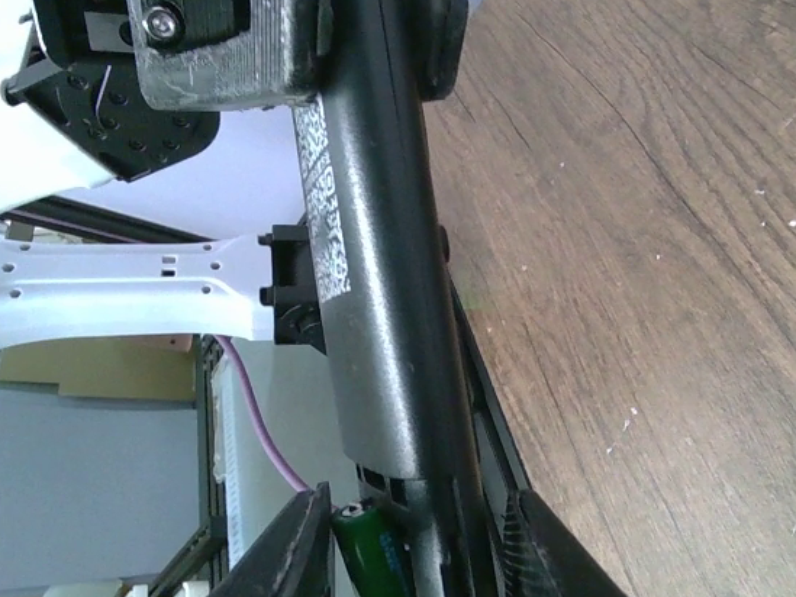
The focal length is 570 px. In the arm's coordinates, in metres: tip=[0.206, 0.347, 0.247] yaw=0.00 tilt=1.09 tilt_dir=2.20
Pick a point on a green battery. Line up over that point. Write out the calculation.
Green battery: pixel (370, 545)
Going straight down, the gripper lands at: (443, 524)
Error right in the image ≈ 0.012 m (as if seen from straight overhead; perspective puts the point's pixel left of the landing spot)
Error up in the image ≈ -0.003 m
Image right, in the arm's axes = (cos(yaw), sin(yaw)) = (cos(0.00), sin(0.00)) = (1.000, 0.000)
Image up, in the arm's axes = (-sin(yaw), cos(yaw)) = (0.000, 1.000)
Move = error right × image right + error up × image up = 0.012 × (1.000, 0.000) + (-0.003) × (0.000, 1.000) = (0.012, -0.003) m
Target = tip + move = (0.206, 0.347) + (0.012, -0.003) = (0.218, 0.344) m
Distance to move = √(0.012² + (-0.003)²) = 0.012 m
Lined up before the move (within 0.02 m)? 0.012 < 0.02, so yes
